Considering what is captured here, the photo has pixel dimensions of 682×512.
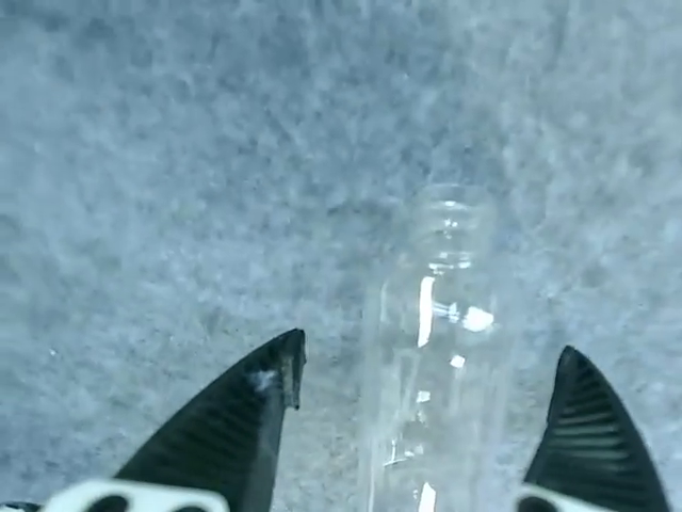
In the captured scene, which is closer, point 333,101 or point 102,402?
point 333,101

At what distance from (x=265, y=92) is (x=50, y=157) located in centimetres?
6.5

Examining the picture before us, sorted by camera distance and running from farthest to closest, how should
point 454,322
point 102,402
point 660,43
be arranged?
point 102,402 → point 454,322 → point 660,43

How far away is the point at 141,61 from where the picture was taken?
123mm

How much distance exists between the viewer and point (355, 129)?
12.7cm

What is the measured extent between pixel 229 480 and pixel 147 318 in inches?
3.56

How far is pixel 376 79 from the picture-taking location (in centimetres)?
12.2

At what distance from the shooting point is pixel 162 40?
121mm

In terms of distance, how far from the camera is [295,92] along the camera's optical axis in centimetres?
12.4

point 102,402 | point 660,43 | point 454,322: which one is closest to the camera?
point 660,43

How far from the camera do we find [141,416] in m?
0.176

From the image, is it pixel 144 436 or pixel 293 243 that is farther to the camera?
pixel 144 436

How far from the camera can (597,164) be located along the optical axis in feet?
0.420

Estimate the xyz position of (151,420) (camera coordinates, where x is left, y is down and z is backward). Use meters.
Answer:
(0.074, 0.060, -0.177)

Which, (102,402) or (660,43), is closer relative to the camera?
(660,43)

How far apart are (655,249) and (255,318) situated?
12.1cm

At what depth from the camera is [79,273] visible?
0.496 feet

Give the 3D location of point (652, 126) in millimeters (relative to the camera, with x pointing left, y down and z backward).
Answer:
(-77, -33, -123)

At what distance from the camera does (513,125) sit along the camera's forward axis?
0.125 meters

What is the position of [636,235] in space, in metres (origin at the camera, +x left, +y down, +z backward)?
(-0.080, -0.006, -0.136)

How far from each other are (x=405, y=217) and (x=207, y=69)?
0.065 m

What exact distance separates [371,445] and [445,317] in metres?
0.060

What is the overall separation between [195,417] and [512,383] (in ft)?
0.357
